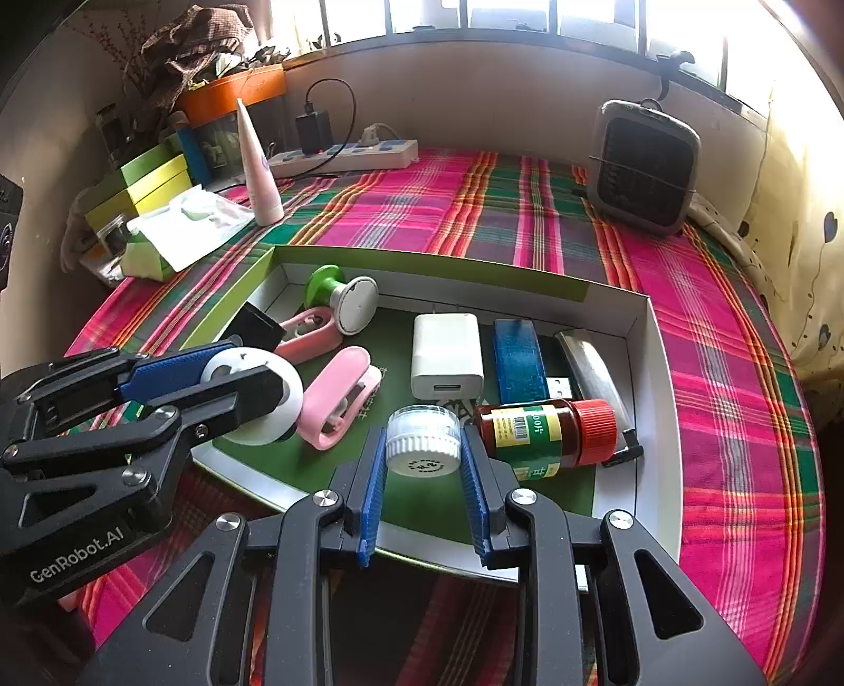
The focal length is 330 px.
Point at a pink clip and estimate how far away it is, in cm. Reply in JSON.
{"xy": [326, 403], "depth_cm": 13.0}
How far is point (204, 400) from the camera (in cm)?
8.8
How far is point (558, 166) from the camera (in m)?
0.39
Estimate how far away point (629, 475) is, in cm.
12.0
